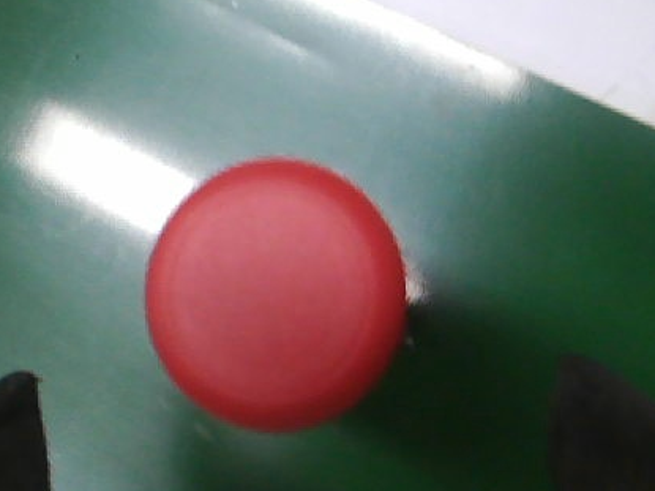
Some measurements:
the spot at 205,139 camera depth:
189mm
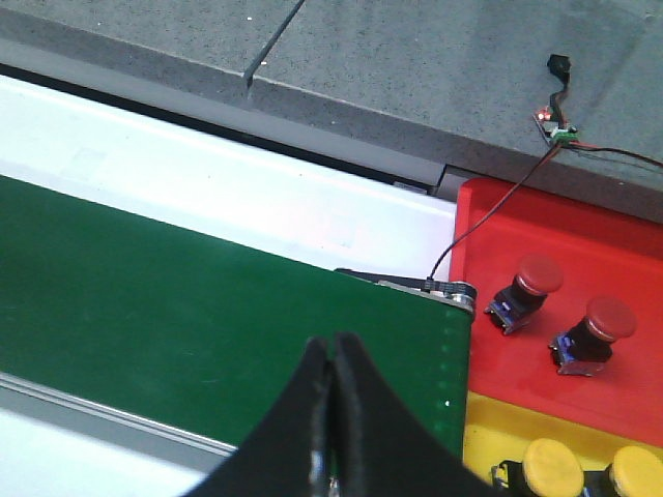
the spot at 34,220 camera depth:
396mm
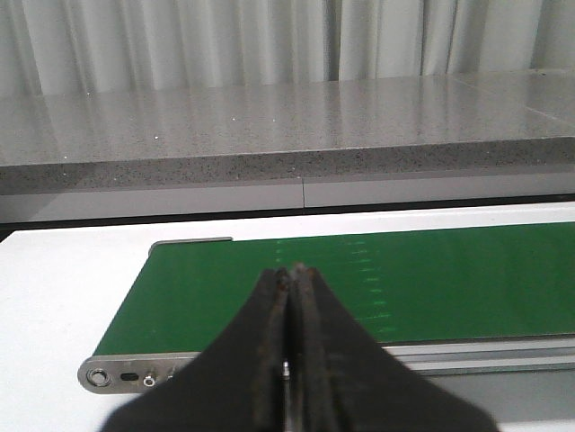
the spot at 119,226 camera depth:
631mm
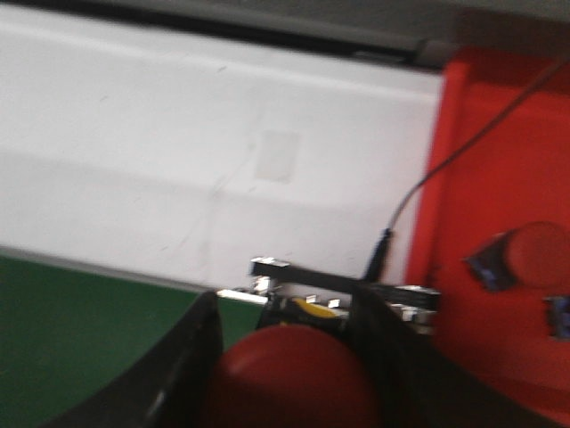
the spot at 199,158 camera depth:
352mm
